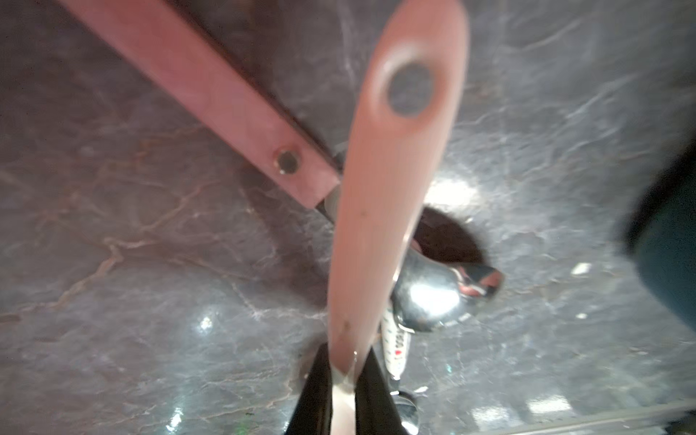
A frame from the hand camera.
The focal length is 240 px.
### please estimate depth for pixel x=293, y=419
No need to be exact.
About 6 centimeters.

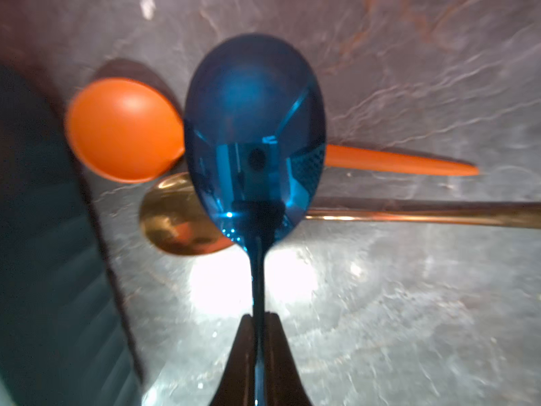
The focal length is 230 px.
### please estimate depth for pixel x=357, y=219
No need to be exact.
About 12 centimeters.

